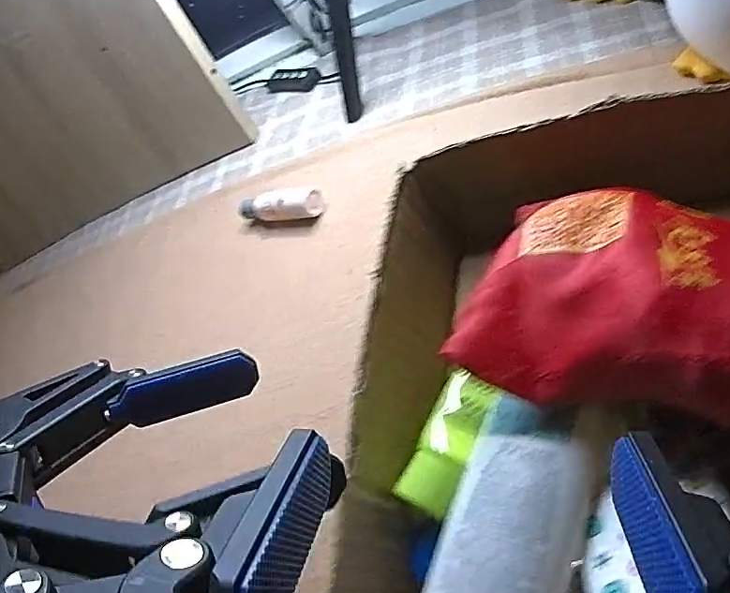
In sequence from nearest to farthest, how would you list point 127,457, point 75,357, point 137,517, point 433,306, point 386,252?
1. point 386,252
2. point 433,306
3. point 137,517
4. point 127,457
5. point 75,357

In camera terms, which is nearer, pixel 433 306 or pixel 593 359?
pixel 593 359

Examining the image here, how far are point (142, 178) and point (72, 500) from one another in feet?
1.082

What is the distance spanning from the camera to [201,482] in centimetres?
32.9

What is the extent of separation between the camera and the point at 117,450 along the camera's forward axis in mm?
394

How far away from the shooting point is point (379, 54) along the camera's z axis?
476 mm

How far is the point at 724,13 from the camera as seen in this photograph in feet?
0.697

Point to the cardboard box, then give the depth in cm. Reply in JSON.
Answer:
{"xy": [372, 355], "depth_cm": 22.6}

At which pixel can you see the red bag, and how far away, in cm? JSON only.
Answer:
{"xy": [634, 299], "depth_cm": 15.6}

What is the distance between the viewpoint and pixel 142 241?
528 millimetres

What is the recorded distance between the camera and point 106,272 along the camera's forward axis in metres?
0.545

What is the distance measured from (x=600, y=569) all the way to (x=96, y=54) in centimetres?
54.6

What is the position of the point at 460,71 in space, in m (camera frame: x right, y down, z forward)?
(0.067, -0.167, 0.401)

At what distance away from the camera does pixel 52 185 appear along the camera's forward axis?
2.018 ft

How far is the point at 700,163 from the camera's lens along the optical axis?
22.1cm

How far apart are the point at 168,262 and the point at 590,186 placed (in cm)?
35.7

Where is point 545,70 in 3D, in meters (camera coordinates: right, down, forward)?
(0.117, -0.152, 0.352)

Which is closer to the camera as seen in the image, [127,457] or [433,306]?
[433,306]

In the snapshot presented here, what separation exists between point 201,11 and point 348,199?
352 mm
